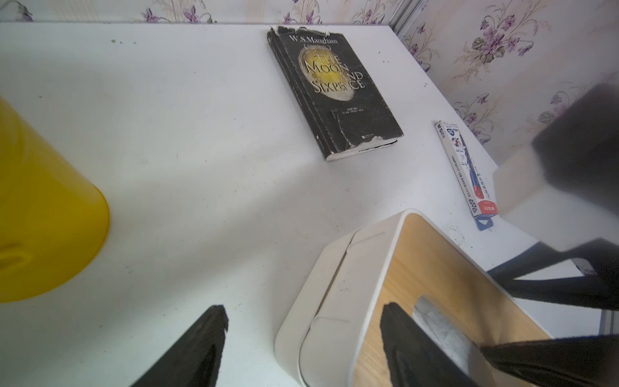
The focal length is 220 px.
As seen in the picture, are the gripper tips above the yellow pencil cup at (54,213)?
no

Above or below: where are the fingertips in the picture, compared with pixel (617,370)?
above

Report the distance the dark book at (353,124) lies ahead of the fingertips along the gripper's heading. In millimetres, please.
261 millimetres

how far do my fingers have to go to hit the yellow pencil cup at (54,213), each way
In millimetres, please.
left 138 millimetres, up 24 millimetres and forward 39 millimetres

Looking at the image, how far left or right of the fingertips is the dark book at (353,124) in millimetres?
right 70 millimetres

